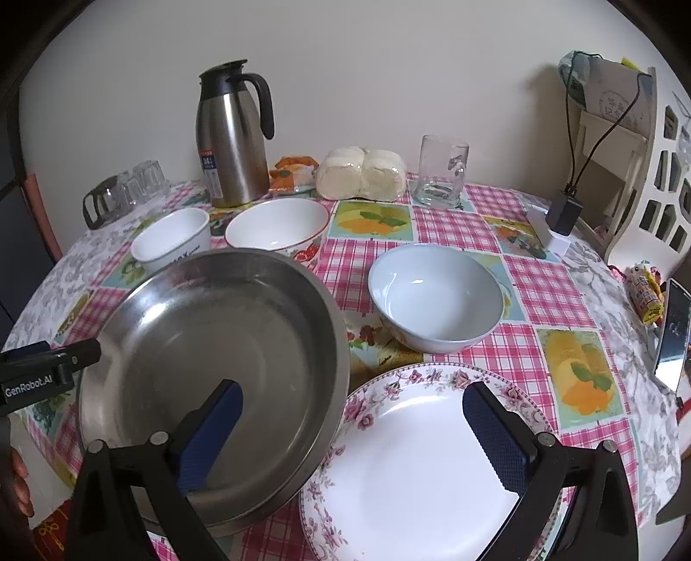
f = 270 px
Pixel column 421, row 282 is at a depth of 0.246 metres.
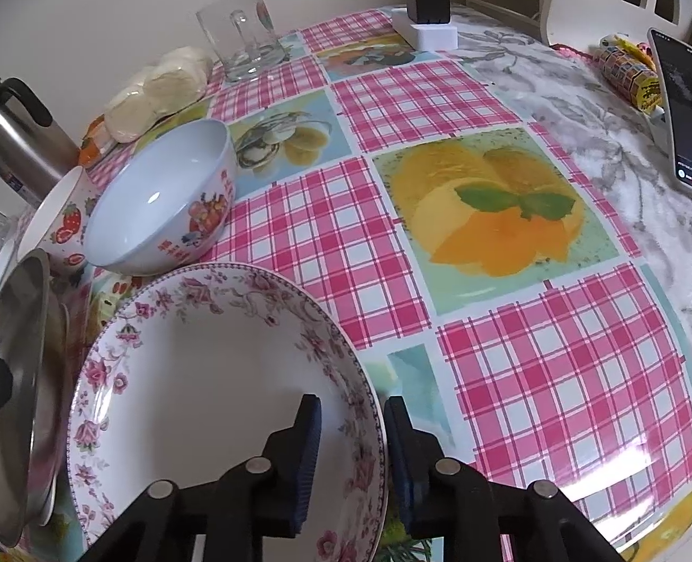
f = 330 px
Pixel column 562, row 388 is at a depth of 0.109 metres.
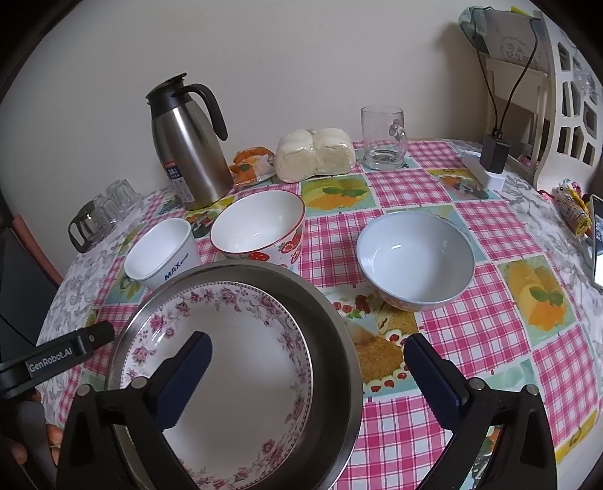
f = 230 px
Pixel column 261, row 444 is at a depth of 0.123 metres.
